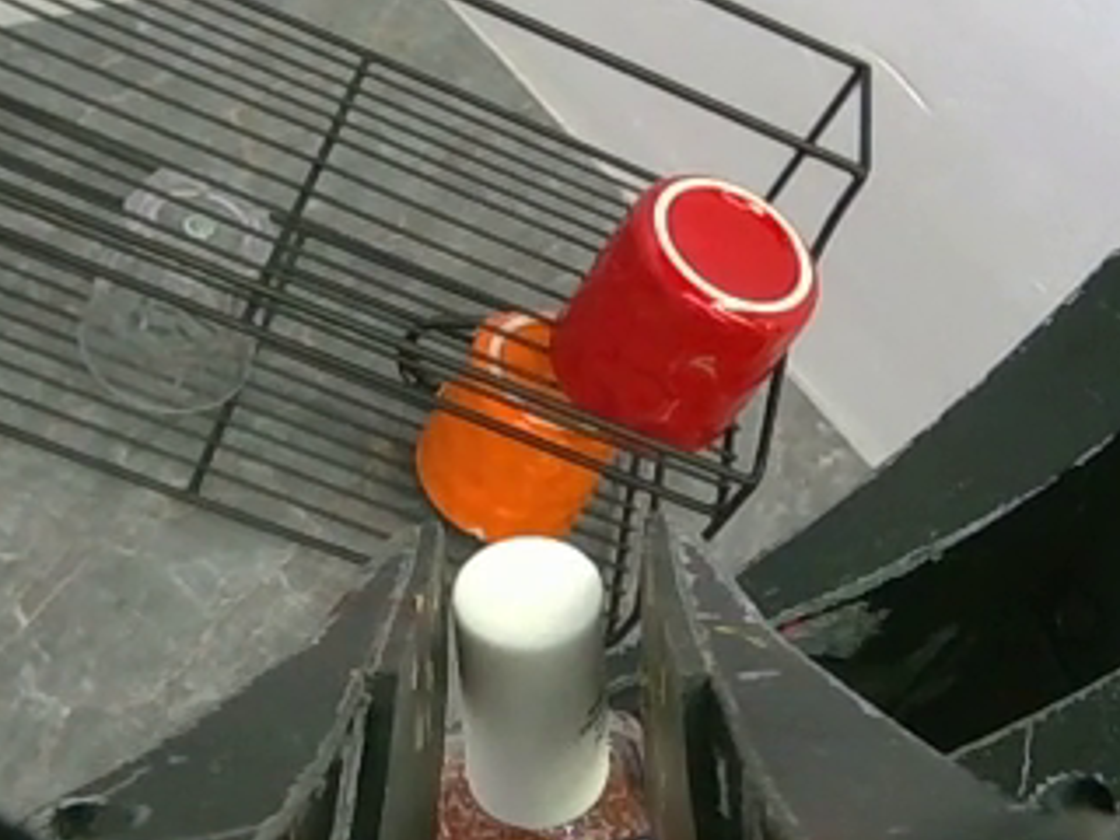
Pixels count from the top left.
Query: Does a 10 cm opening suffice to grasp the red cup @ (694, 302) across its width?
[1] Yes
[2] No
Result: 1
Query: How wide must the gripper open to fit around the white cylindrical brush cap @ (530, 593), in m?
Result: 0.015 m.
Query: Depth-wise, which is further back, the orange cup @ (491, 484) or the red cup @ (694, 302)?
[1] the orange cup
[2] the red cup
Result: 1
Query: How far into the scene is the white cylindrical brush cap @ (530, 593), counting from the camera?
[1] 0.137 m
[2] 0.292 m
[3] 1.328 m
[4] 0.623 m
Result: 1
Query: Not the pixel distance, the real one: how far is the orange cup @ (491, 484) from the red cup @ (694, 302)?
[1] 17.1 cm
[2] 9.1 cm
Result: 1
